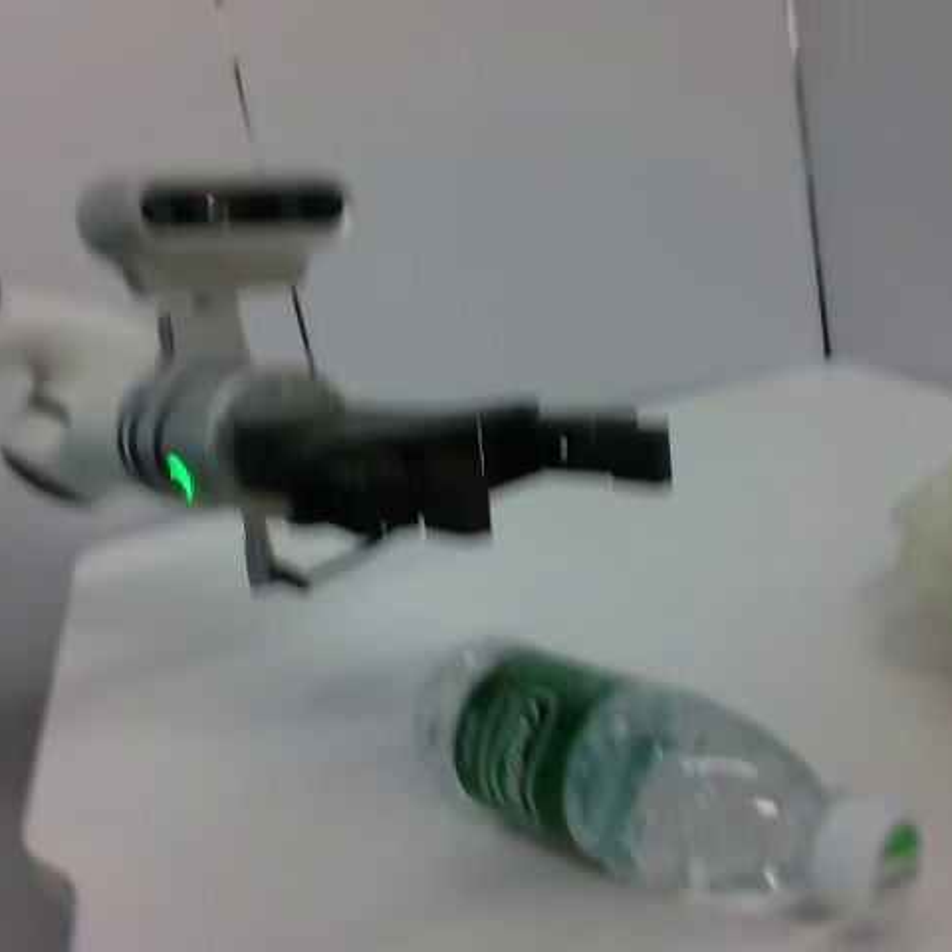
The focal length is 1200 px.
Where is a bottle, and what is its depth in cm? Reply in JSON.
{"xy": [647, 778], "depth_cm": 35.5}
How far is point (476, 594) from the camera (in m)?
0.640
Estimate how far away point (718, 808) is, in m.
0.346
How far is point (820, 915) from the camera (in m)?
0.356
